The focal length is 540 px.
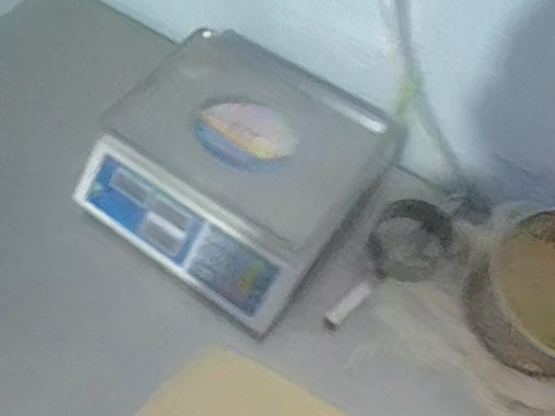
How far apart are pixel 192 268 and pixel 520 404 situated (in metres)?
0.44

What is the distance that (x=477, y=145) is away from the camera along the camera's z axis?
722 mm

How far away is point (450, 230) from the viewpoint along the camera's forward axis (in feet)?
2.41

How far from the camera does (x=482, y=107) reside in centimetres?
69.0

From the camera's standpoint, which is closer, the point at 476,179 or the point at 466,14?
the point at 466,14

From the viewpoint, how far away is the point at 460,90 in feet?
2.29

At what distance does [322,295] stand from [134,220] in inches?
10.73

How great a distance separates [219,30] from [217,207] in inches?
11.65

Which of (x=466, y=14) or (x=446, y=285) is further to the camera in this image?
(x=446, y=285)

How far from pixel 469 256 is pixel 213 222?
341 millimetres

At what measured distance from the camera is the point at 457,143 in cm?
74.0

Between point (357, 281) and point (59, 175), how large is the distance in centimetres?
43.4

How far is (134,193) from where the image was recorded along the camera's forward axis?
0.71m

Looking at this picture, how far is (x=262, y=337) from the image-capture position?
70.1 centimetres

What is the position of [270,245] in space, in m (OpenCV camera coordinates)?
(-0.010, 0.048, 0.681)

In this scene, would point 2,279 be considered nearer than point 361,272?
Yes

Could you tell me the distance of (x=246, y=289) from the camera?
67.5cm

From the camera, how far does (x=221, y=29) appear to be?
83.4cm

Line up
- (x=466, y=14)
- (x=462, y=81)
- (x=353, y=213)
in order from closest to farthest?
(x=466, y=14) < (x=462, y=81) < (x=353, y=213)

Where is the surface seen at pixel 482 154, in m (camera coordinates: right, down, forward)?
(0.270, -0.071, 0.722)

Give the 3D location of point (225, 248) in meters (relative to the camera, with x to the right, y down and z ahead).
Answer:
(-0.067, 0.053, 0.686)

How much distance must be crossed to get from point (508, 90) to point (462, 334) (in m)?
0.31

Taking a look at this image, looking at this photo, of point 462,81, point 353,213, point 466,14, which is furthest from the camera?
point 353,213
